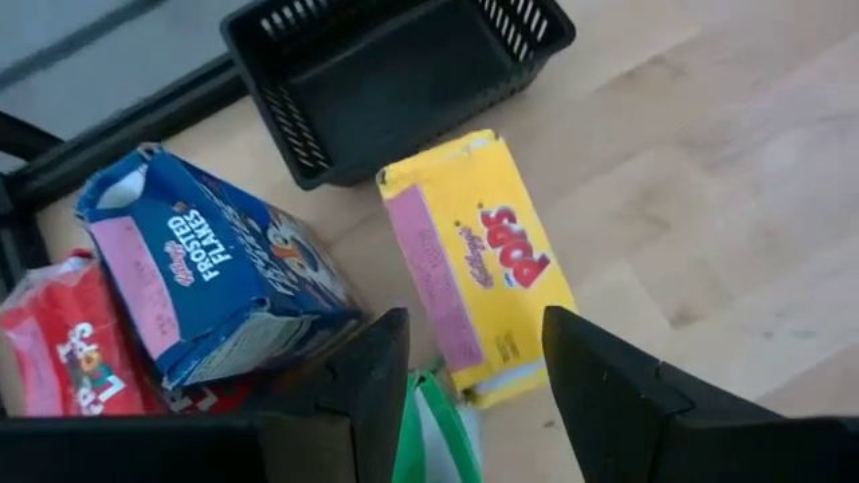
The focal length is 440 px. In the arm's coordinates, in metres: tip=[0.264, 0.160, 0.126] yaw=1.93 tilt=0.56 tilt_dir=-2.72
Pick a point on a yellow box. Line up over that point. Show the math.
Yellow box: pixel (481, 262)
Where the gripper would land: (471, 323)
Error right in the picture ≈ 0.003 m
Error up in the picture ≈ 0.017 m
Picture right, in the arm's axes = (cos(yaw), sin(yaw)) = (cos(1.93), sin(1.93)) = (-0.352, 0.936)
Picture up, in the arm's axes = (-sin(yaw), cos(yaw)) = (-0.936, -0.352)
Move = error right × picture right + error up × picture up = 0.003 × (-0.352, 0.936) + 0.017 × (-0.936, -0.352) = (-0.017, -0.003) m
New position = tip + move = (0.264, 0.160) + (-0.017, -0.003) = (0.247, 0.157) m
Length of the move = √((-0.017)² + (-0.003)²) = 0.017 m
Lined up before moving (within 0.02 m)? 0.017 < 0.02, so yes
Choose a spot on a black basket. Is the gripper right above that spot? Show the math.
Black basket: pixel (403, 67)
Where the gripper would land: (471, 323)
Error right in the picture ≈ -0.034 m
Error up in the picture ≈ 0.161 m
Picture right, in the arm's axes = (cos(yaw), sin(yaw)) = (cos(1.93), sin(1.93)) = (-0.352, 0.936)
Picture up, in the arm's axes = (-sin(yaw), cos(yaw)) = (-0.936, -0.352)
Move = error right × picture right + error up × picture up = -0.034 × (-0.352, 0.936) + 0.161 × (-0.936, -0.352) = (-0.139, -0.088) m
New position = tip + move = (0.264, 0.160) + (-0.139, -0.088) = (0.125, 0.072) m
Length of the move = √((-0.139)² + (-0.088)²) = 0.165 m
Lined up (within 0.02 m)? 0.165 ≥ 0.02, so no
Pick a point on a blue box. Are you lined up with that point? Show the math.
Blue box: pixel (201, 277)
Where the gripper would land: (471, 323)
Error right in the picture ≈ -0.083 m
Error up in the picture ≈ 0.015 m
Picture right, in the arm's axes = (cos(yaw), sin(yaw)) = (cos(1.93), sin(1.93)) = (-0.352, 0.936)
Picture up, in the arm's axes = (-sin(yaw), cos(yaw)) = (-0.936, -0.352)
Move = error right × picture right + error up × picture up = -0.083 × (-0.352, 0.936) + 0.015 × (-0.936, -0.352) = (0.015, -0.083) m
New position = tip + move = (0.264, 0.160) + (0.015, -0.083) = (0.279, 0.077) m
Length of the move = √(0.015² + (-0.083)²) = 0.084 m
Lined up (within 0.02 m)? 0.084 ≥ 0.02, so no
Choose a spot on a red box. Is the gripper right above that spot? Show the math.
Red box: pixel (54, 352)
Where the gripper would land: (471, 323)
Error right in the picture ≈ -0.130 m
Error up in the picture ≈ -0.008 m
Picture right, in the arm's axes = (cos(yaw), sin(yaw)) = (cos(1.93), sin(1.93)) = (-0.352, 0.936)
Picture up, in the arm's axes = (-sin(yaw), cos(yaw)) = (-0.936, -0.352)
Move = error right × picture right + error up × picture up = -0.130 × (-0.352, 0.936) + (-0.008) × (-0.936, -0.352) = (0.053, -0.119) m
New position = tip + move = (0.264, 0.160) + (0.053, -0.119) = (0.317, 0.041) m
Length of the move = √(0.053² + (-0.119)²) = 0.130 m
Lined up (within 0.02 m)? 0.130 ≥ 0.02, so no
